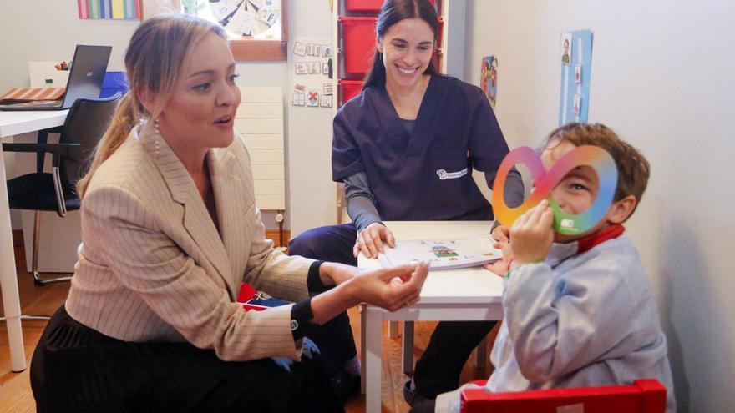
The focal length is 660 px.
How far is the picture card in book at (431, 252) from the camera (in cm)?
144.3
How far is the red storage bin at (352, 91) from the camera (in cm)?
302.7
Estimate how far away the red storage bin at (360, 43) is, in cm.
295.1
